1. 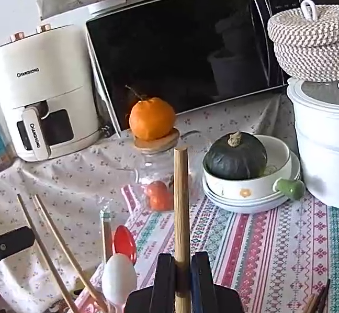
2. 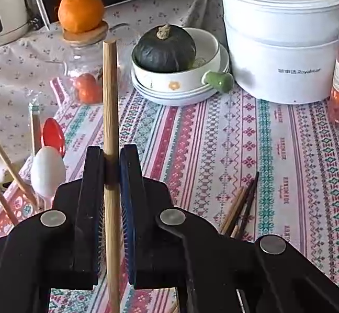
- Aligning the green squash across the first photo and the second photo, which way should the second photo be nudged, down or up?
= down
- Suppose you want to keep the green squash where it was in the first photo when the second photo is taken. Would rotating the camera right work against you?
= yes
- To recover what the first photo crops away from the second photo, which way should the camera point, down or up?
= down
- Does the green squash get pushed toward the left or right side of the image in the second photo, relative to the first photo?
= left
